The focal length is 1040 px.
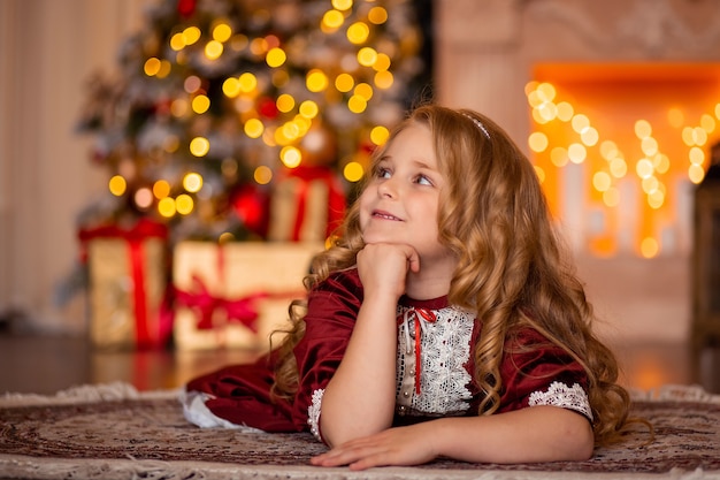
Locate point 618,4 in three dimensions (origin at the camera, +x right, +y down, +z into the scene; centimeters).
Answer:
(98, -89, 393)

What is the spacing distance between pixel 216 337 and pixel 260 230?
0.45 metres

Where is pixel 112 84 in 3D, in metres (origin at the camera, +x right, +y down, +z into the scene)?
(-0.95, -0.59, 3.96)

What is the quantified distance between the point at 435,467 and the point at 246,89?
2732 millimetres

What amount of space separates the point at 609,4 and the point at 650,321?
3.98 ft

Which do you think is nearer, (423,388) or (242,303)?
(423,388)

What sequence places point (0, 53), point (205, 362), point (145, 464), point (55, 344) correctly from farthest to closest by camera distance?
point (0, 53) → point (55, 344) → point (205, 362) → point (145, 464)

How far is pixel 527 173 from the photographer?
1.55 m

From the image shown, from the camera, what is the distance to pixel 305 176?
3664 millimetres

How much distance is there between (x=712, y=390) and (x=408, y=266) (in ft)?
4.04

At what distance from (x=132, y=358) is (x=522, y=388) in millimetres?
2030

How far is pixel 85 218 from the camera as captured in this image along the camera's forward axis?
12.5 feet

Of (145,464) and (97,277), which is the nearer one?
(145,464)

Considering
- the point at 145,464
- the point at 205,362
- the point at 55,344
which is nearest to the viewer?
the point at 145,464

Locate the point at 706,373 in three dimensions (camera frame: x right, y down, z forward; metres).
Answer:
(0.91, 0.35, 2.73)

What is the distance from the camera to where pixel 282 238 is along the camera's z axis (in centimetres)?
369

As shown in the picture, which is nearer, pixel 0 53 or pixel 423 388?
pixel 423 388

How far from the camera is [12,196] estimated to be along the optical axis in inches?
185

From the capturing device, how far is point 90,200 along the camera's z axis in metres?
3.96

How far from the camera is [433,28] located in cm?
433

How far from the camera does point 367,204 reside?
4.74 ft

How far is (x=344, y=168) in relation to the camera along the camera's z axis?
3.88 m

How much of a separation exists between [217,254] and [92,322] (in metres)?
0.48
